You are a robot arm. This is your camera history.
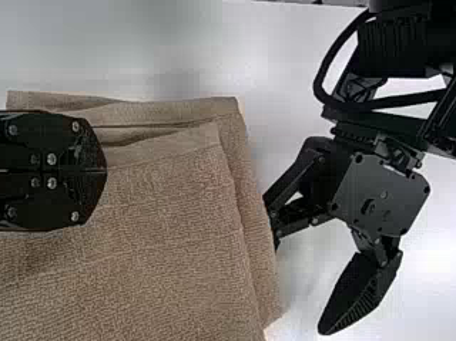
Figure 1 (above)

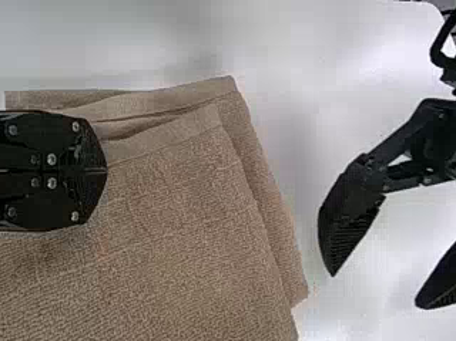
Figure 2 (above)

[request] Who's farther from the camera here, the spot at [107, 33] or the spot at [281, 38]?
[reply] spot at [281, 38]
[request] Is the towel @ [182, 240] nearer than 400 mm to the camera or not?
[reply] yes
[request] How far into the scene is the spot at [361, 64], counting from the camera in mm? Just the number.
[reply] 406
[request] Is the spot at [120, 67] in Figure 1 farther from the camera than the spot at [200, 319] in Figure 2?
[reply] yes
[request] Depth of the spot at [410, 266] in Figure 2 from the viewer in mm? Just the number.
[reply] 368
